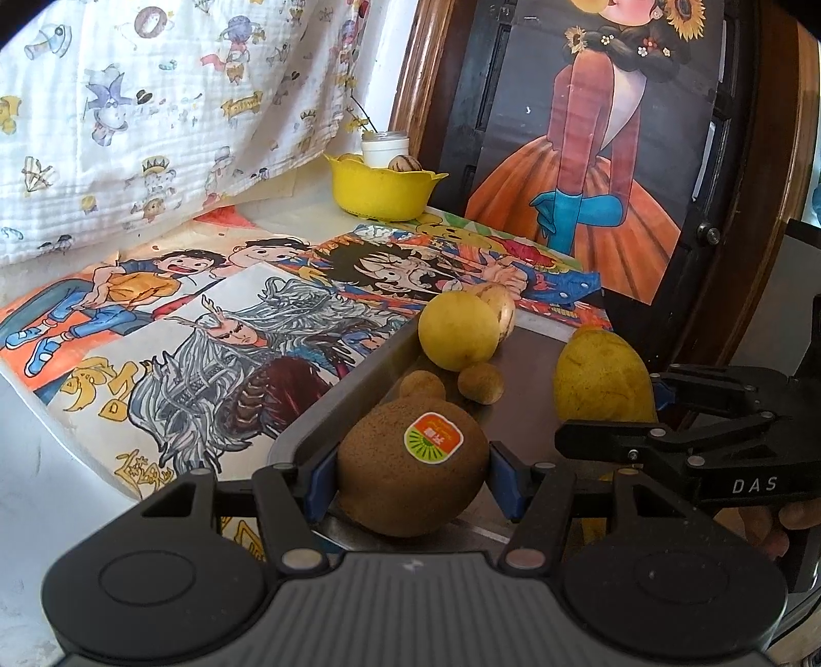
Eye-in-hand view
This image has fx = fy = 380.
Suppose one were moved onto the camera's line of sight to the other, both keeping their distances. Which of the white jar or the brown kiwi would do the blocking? The brown kiwi.
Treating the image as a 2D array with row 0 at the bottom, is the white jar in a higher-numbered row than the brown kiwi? Yes.
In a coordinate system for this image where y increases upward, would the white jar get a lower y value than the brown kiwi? No.
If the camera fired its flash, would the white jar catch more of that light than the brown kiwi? No.
